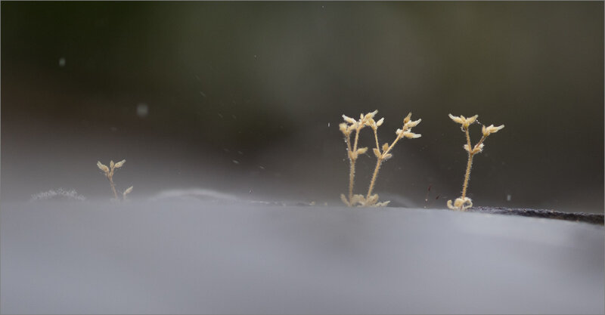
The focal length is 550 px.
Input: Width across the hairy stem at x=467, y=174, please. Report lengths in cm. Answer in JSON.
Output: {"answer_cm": 0.2}
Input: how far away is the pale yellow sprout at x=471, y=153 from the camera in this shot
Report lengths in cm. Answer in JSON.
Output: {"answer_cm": 19.8}
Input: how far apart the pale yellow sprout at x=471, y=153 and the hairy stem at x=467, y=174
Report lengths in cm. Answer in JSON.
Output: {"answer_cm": 1.7}
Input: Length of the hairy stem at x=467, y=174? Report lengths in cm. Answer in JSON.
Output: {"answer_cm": 1.8}
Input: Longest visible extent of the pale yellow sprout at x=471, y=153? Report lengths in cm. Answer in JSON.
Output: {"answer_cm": 3.4}
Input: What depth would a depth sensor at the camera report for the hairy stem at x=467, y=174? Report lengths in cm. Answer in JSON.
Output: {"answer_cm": 21.3}
